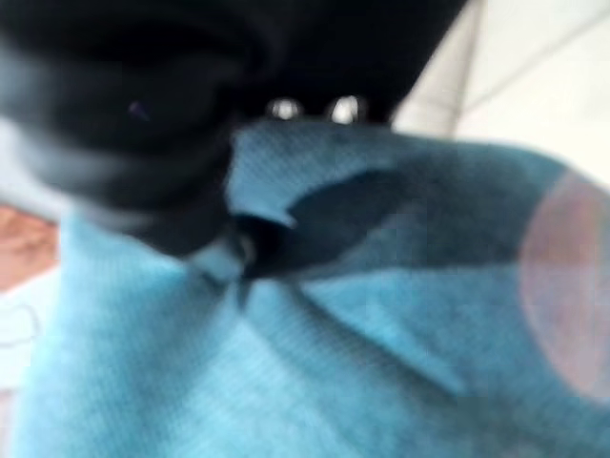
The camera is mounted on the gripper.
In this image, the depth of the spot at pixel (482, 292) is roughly 8 centimeters.
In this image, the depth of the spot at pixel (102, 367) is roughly 8 centimeters.
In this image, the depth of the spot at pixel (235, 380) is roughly 8 centimeters.
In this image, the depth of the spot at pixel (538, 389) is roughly 8 centimeters.
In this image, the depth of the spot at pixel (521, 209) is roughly 9 centimeters.
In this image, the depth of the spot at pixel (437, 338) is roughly 8 centimeters.
